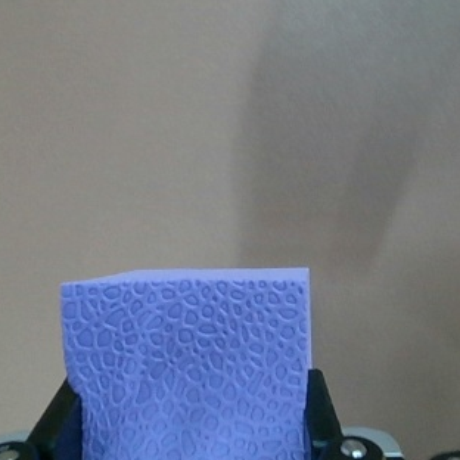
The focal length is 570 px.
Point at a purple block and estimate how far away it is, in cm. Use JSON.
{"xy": [187, 361], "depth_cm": 13.2}
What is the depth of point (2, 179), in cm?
30.0
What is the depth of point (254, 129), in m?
0.272
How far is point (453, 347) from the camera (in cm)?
26.3
